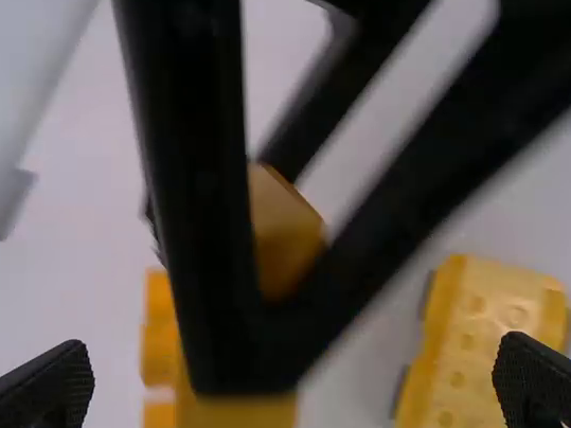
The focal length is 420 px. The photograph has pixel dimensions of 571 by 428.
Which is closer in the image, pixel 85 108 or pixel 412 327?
pixel 412 327

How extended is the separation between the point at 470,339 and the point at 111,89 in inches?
14.10

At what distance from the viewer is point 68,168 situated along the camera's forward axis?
14.58 inches

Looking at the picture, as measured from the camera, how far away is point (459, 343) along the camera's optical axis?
0.17 metres

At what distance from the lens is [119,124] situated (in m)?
0.36

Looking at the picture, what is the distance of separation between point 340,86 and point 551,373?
7.0 centimetres

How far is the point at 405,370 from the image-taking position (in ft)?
0.70

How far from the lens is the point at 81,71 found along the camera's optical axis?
1.365ft

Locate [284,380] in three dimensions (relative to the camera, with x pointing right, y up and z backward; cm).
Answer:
(0.0, -2.4, -6.0)

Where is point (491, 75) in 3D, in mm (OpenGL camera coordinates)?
(26, 17, -51)

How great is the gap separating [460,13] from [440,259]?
0.16m

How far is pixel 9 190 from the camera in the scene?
39.1cm

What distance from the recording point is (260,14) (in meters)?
0.33

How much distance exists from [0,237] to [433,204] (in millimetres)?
442

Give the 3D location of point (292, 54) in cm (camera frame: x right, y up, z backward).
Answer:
(0.6, 11.9, -30.6)

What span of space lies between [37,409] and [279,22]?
310 millimetres

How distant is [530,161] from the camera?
219mm

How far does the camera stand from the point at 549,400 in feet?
0.25

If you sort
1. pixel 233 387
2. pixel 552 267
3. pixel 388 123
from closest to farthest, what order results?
pixel 233 387 < pixel 552 267 < pixel 388 123

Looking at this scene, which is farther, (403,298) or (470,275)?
(403,298)

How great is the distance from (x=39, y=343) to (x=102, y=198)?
12.1 centimetres

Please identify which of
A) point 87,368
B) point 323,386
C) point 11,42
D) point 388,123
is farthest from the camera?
point 11,42
